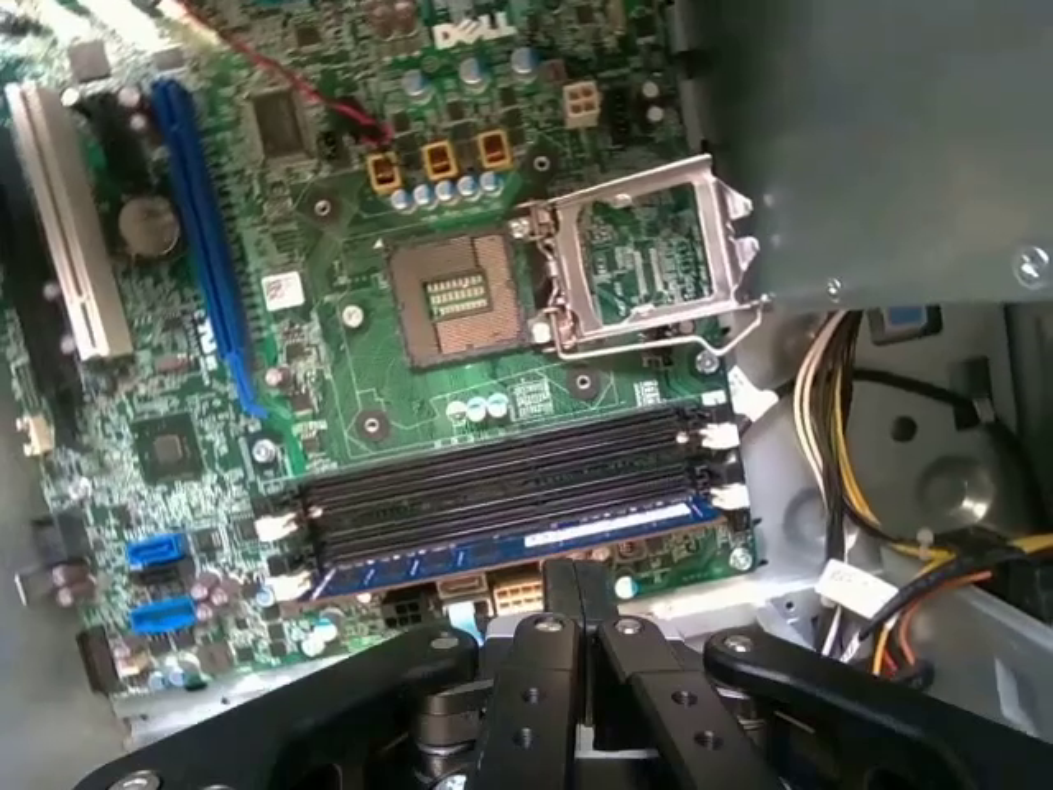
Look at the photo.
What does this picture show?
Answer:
It shows the inside of an opened desktop computer seen from above, with a gripper at the bottom edge of the view.
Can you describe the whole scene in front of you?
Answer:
I'm looking down into an open computer case with a green Dell motherboard, whose processor socket is empty with its metal frame swung open. Below the socket are black memory slots, one of them holding a blue memory stick, and to the left are a blue and a white expansion slot. Bundled cables lie in the metal case on the right, and my black gripper reaches in from the bottom.
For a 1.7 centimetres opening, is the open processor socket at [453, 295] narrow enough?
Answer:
No
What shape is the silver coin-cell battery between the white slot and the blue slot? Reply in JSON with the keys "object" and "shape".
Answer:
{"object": "coin-cell battery", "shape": "round"}
